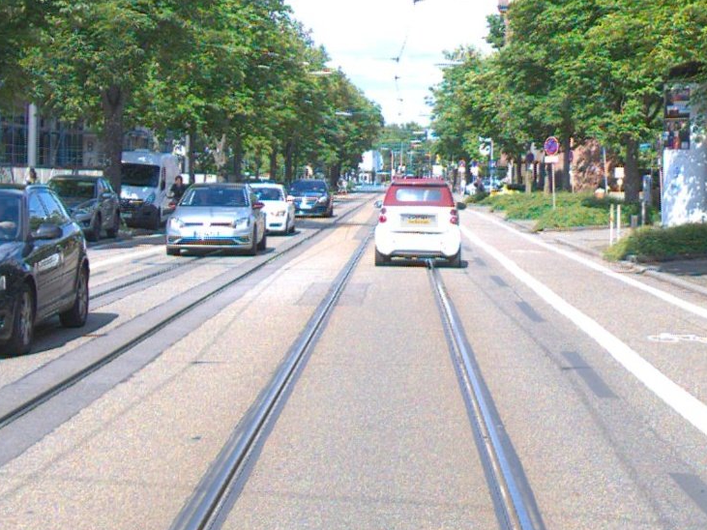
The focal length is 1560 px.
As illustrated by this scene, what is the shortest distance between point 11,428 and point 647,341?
758 cm

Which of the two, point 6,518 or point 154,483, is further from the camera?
point 154,483

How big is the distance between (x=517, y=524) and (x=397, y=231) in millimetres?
20576

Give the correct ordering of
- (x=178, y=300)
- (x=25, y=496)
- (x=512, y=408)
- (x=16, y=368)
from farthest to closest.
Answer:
1. (x=178, y=300)
2. (x=16, y=368)
3. (x=512, y=408)
4. (x=25, y=496)

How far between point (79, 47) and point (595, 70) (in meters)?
17.3

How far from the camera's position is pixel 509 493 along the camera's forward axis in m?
7.82

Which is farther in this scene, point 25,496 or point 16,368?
point 16,368

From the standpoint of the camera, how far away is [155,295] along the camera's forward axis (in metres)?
20.5

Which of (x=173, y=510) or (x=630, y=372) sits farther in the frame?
(x=630, y=372)

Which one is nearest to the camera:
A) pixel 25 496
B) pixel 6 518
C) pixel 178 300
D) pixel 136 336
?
pixel 6 518

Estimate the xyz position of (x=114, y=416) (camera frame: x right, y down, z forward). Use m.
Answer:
(-1.53, 0.92, 10.16)

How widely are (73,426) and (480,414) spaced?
2629mm

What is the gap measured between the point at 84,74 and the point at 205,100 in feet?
68.5

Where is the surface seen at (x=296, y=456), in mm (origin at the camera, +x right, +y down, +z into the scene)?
(-312, 1006, 8738)

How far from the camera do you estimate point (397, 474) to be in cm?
830

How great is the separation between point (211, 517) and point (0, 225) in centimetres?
830

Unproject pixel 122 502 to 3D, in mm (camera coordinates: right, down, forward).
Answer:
(-1088, 1064, 7486)

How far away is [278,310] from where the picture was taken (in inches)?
721

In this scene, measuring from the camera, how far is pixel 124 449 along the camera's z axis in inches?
352

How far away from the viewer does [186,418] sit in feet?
33.0

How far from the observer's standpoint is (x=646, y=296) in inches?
859

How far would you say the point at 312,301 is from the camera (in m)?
20.0

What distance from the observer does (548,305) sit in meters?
19.8
